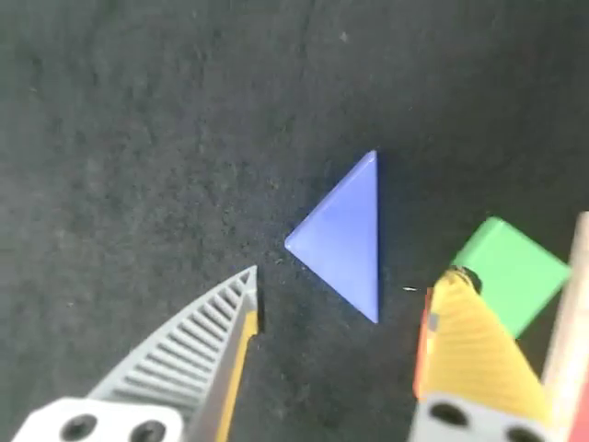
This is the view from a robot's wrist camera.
What distance separates the spot at pixel (x=225, y=83) from the spot at pixel (x=456, y=93) in inches? Tell me briefly.
approx 3.2 inches
depth of the spot at pixel (x=272, y=281)
Measure in inches. Answer in a sentence.
It's 6.1 inches away.
Check whether the distance from the camera to the spot at pixel (x=171, y=46) exceeds 8 inches.
no
What is the distance between the camera and the spot at pixel (x=225, y=83) in inches? Tell me briefly.
Close to 5.9 inches.
What is the depth value of the spot at pixel (x=331, y=35) in inches? Tell me briefly.
About 5.7 inches.
